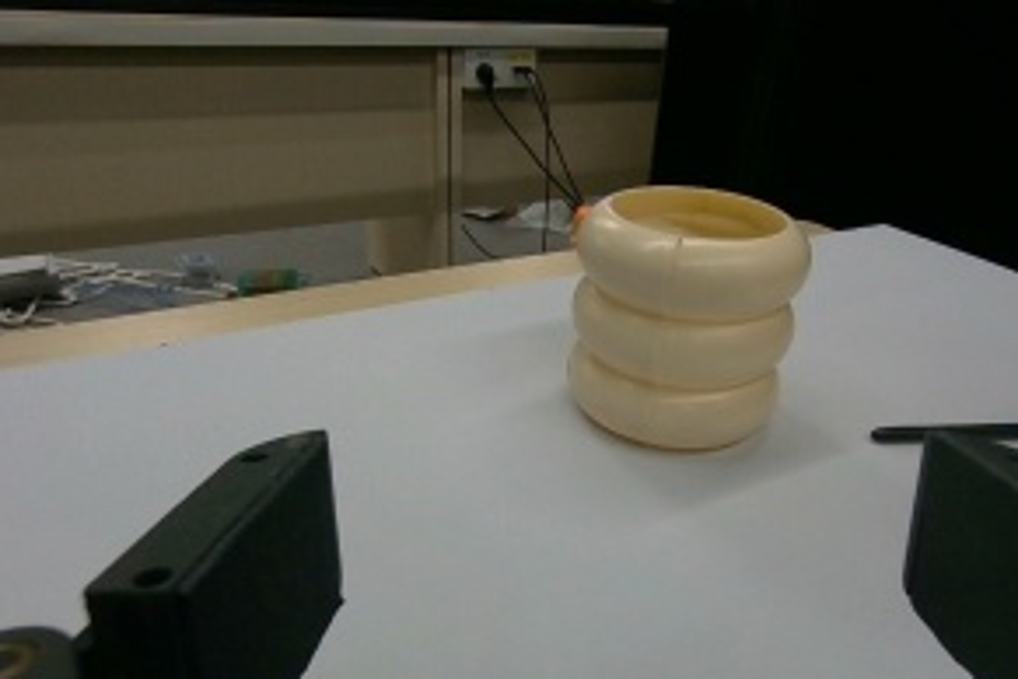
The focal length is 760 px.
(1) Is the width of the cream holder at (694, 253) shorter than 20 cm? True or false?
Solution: True
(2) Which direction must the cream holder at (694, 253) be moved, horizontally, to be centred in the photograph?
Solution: Left
